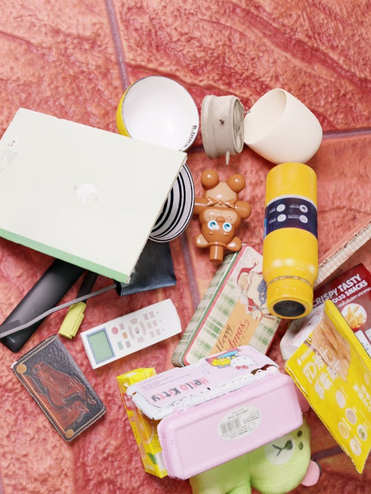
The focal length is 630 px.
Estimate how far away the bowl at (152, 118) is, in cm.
89.3
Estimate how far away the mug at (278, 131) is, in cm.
96.4
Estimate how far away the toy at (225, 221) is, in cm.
90.6
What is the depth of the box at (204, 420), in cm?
78.2
